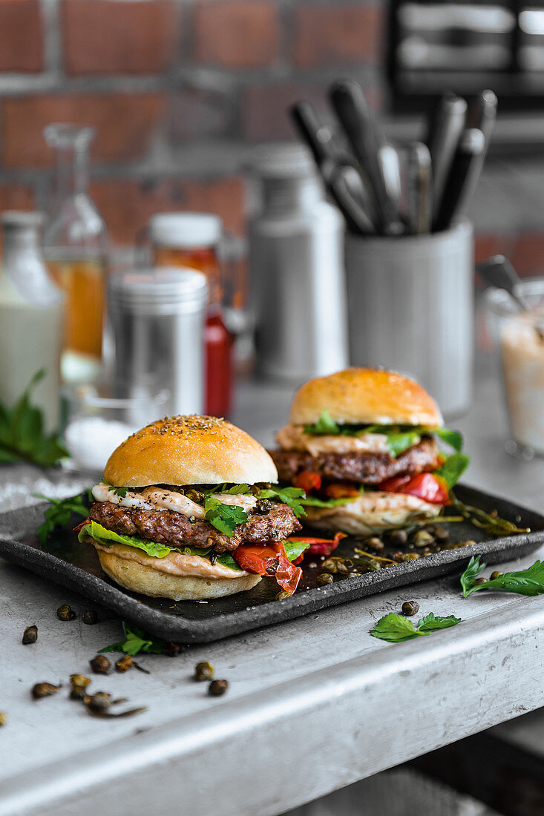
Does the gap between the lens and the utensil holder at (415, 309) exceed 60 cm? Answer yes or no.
Yes

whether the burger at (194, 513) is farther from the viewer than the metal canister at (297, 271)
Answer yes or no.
No

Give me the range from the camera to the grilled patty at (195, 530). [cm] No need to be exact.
81 cm

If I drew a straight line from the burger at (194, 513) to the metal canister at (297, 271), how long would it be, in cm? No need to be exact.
40 cm

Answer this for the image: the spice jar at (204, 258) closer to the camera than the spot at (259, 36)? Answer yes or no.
Yes

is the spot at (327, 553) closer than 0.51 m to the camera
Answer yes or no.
No

